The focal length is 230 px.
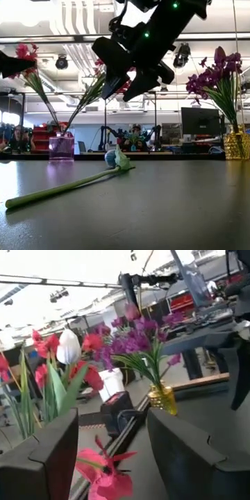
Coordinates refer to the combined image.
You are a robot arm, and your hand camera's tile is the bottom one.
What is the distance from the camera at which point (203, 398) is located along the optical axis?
709mm

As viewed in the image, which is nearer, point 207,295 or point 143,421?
point 143,421

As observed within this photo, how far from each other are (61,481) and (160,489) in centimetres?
36.5

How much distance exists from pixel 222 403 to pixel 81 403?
396.0cm

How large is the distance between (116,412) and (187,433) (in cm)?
248.5

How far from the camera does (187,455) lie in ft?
0.24

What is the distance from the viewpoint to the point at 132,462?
49.1 centimetres

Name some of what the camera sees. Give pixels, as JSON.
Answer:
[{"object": "small pink bloom", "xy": [106, 473]}]

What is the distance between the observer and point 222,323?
1045mm

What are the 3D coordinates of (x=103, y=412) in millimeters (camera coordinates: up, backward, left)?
(-414, -2497, 251)

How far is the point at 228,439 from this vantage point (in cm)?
47.5

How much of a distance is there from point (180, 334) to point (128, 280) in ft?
1.25

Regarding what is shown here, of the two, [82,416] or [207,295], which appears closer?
[207,295]

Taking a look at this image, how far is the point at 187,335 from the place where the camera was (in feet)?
3.75

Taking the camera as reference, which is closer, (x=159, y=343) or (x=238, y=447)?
(x=238, y=447)

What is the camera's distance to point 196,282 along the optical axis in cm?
112.3

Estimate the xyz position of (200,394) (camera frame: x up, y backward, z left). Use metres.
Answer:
(-0.063, -0.747, -0.233)

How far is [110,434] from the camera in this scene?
8.334 ft
